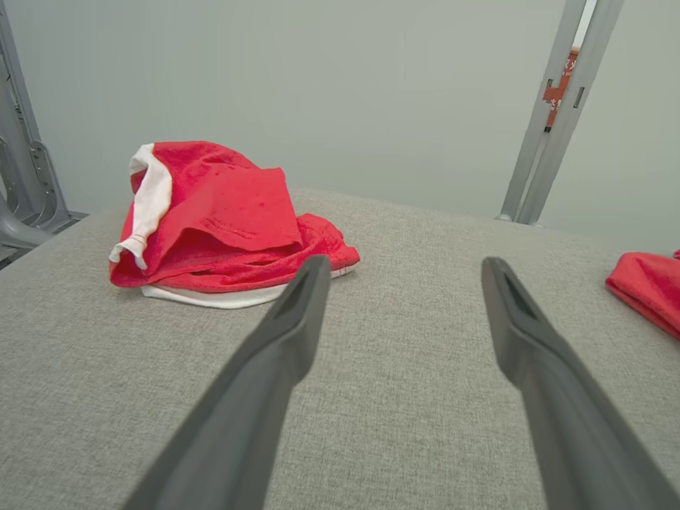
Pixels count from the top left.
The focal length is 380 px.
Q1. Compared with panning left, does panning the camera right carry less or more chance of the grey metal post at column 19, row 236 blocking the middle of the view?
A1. less

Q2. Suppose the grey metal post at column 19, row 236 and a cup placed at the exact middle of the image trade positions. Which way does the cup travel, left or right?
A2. left

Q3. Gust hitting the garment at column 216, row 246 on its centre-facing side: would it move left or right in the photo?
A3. left

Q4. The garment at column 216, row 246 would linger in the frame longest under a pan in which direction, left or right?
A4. left

